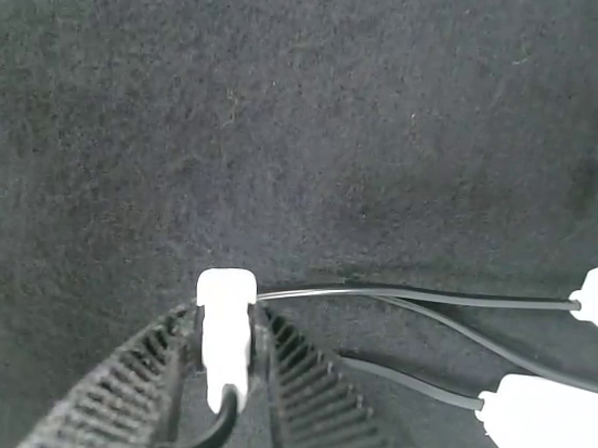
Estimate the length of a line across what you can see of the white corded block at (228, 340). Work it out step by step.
Actual size ≈ 1.2 cm
Opposite edges: (202, 340), (250, 340)
Size in pixels = 250 - 202 = 48 px
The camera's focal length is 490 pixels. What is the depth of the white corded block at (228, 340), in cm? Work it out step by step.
Depth = focal length · actual size / size in pixels = 490 · 1.2 / 48 = 12.2 cm
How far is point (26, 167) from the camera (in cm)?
19.0
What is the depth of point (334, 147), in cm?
18.2
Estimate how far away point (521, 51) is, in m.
0.172
